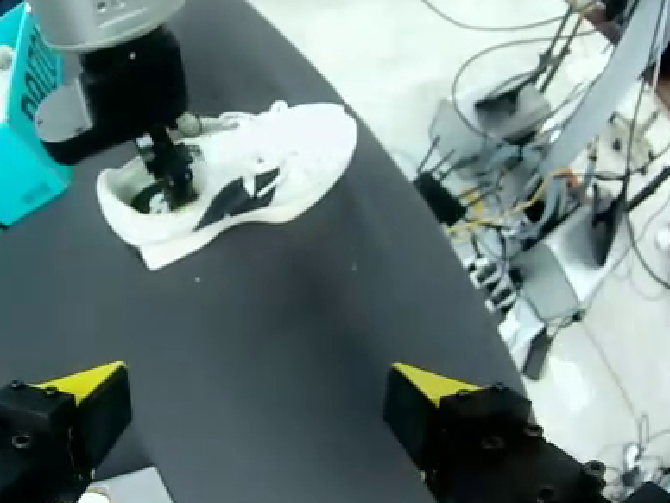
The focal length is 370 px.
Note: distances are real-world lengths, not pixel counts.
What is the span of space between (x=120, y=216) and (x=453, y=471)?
33.1cm

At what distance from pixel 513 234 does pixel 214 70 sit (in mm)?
998

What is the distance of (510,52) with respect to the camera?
67.85 inches

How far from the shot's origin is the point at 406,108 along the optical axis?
57.94 inches

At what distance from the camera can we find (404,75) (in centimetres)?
155.7

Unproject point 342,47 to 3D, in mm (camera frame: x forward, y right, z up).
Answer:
(1606, 77, 995)

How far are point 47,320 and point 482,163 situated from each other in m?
1.180

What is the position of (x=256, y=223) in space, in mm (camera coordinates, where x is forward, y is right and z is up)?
(398, -87, 31)

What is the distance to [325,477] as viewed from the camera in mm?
308

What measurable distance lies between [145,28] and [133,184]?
0.209 m

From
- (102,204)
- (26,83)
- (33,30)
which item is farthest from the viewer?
(33,30)

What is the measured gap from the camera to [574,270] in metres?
0.877

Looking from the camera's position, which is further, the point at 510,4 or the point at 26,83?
the point at 510,4

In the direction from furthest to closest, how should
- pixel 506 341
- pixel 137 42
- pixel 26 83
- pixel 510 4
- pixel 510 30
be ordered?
pixel 510 4 > pixel 510 30 > pixel 506 341 > pixel 26 83 > pixel 137 42

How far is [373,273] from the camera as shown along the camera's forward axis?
1.268 feet

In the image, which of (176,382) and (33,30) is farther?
(33,30)

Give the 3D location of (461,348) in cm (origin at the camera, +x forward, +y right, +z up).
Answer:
(36.4, 13.8, -10.2)

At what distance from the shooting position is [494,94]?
1057 millimetres

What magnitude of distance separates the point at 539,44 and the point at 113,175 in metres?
2.512

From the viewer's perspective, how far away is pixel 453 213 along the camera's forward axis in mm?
1146

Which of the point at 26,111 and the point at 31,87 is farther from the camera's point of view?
the point at 31,87

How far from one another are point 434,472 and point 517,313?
1.112 meters

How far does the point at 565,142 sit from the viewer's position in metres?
0.863
